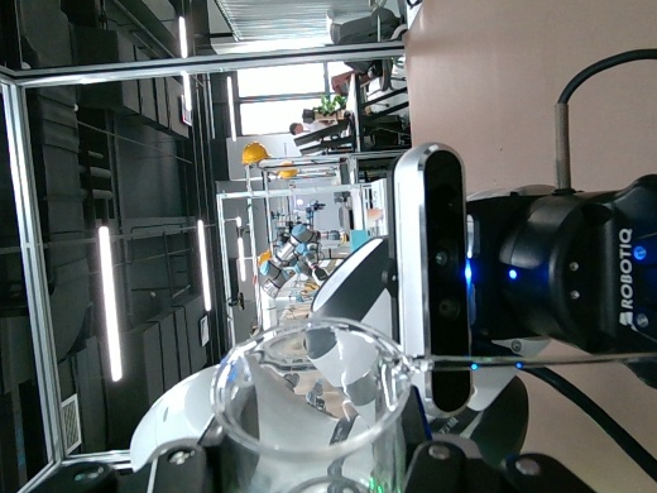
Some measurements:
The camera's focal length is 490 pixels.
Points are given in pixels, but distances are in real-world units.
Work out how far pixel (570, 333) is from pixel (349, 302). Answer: approx. 15.5 cm
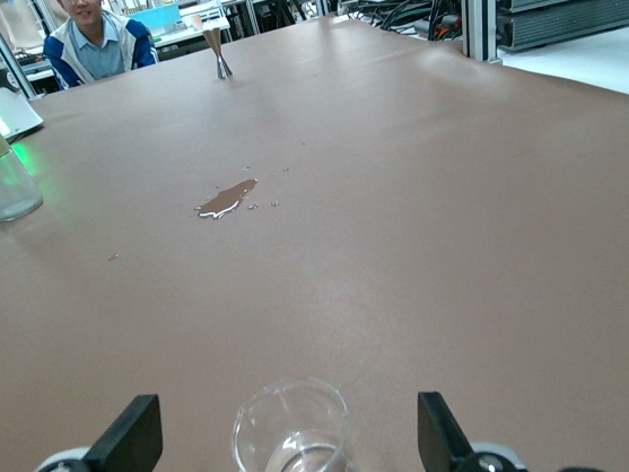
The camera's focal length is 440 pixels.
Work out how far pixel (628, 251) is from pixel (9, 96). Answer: approx. 124.1 cm
